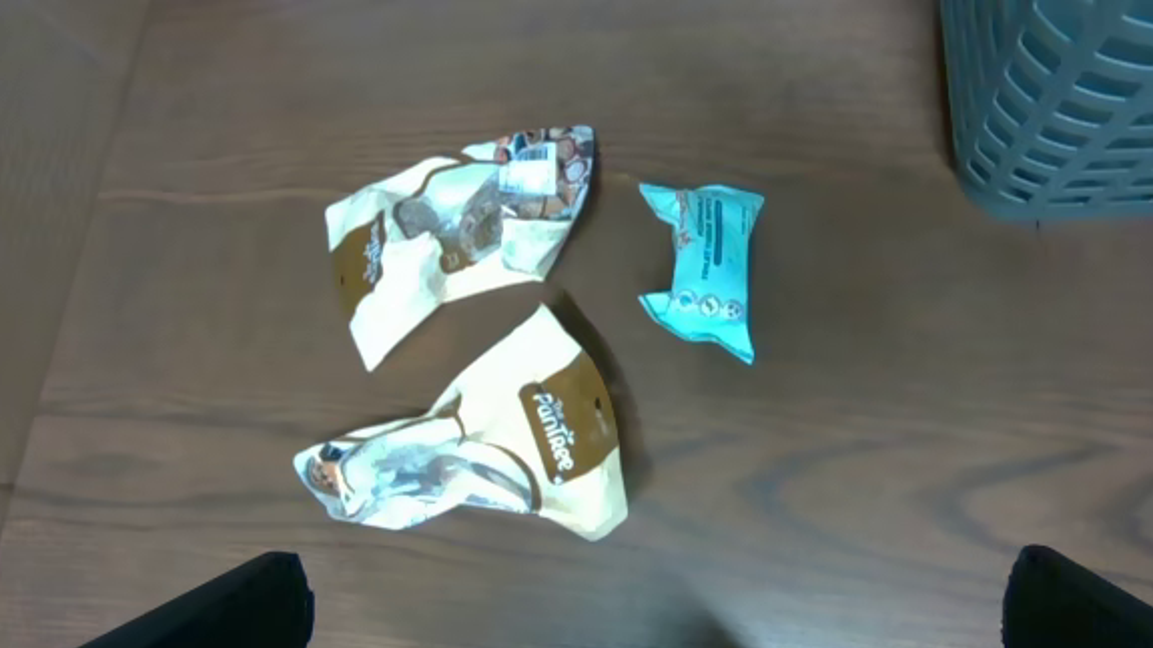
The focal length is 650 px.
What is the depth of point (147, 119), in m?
0.595
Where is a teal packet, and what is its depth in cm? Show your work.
Pixel: (702, 265)
Edge pixels: (694, 341), (702, 186)
Apparent span = √((702 - 694)² + (341 - 186)²) = 155 px
Physical span ≈ 10.5 cm
Depth = focal length × physical span / apparent span = 650 × 10.5 / 155 = 44.0 cm
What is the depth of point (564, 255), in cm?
48.0
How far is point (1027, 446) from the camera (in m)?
0.391
